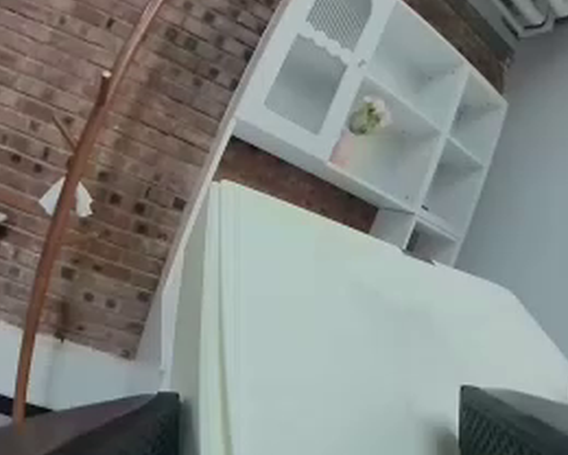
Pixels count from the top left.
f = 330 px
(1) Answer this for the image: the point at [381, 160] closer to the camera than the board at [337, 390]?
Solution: no
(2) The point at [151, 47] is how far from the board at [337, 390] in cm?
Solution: 124.0 cm
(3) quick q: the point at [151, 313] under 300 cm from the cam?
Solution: yes
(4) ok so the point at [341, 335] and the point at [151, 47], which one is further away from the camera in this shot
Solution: the point at [151, 47]
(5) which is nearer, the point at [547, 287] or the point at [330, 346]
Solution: the point at [330, 346]
